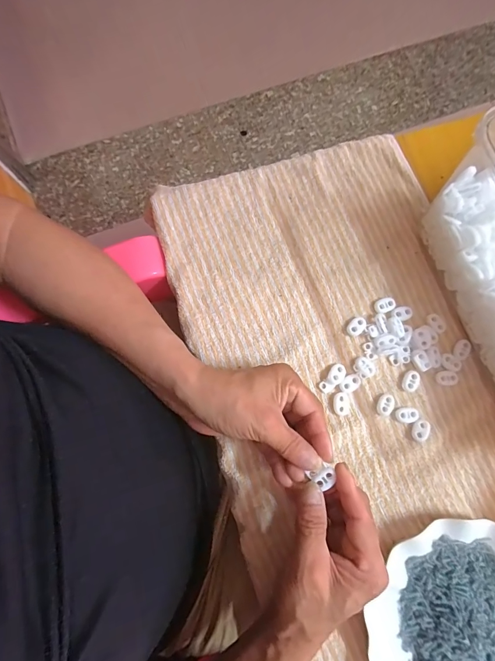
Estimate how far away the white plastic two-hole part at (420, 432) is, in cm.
34.7
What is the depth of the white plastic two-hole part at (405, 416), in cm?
35.0
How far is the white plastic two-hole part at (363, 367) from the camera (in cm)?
35.7
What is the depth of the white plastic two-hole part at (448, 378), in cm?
35.7
